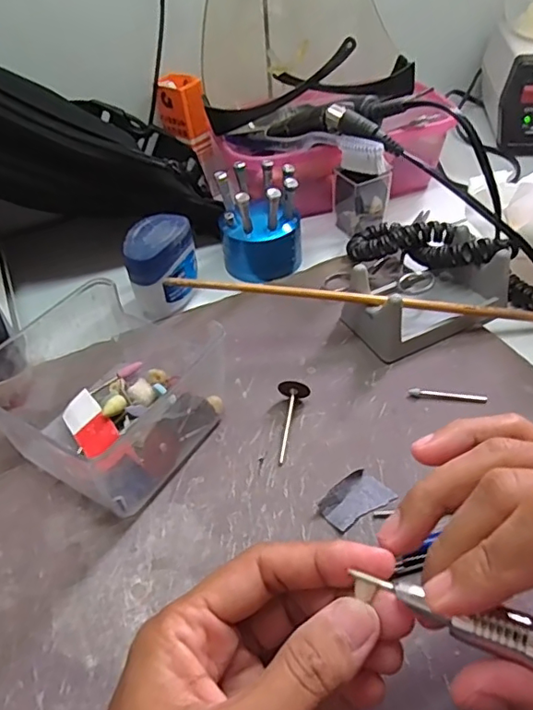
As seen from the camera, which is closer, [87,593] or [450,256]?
[87,593]

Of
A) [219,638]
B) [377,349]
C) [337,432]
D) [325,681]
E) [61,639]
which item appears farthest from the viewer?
[377,349]

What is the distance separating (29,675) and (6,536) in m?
0.07

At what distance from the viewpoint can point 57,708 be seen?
214 mm

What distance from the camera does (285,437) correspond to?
297 mm

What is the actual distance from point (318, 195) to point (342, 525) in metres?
0.30

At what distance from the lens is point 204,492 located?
0.912 ft

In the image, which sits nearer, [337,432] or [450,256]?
[337,432]

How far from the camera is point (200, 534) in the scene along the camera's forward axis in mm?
262

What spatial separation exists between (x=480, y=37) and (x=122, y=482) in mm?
580

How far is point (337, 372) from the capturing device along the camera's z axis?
1.091ft

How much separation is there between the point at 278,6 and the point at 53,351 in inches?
13.38

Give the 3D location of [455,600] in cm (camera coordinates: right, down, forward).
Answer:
(5.2, 6.8, 15.3)

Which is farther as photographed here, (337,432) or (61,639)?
(337,432)

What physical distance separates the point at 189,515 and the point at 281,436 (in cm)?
6.4

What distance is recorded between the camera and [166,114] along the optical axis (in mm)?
455

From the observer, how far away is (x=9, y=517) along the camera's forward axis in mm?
275

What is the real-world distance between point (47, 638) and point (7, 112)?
28.1 centimetres

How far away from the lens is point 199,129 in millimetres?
453

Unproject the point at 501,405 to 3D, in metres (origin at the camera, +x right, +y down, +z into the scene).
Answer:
(0.129, 0.028, 0.303)

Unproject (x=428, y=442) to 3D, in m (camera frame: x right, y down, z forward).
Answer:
(0.059, 0.032, 0.201)

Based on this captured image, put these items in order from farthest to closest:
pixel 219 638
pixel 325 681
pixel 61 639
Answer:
pixel 61 639
pixel 219 638
pixel 325 681

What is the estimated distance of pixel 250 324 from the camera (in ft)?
1.22
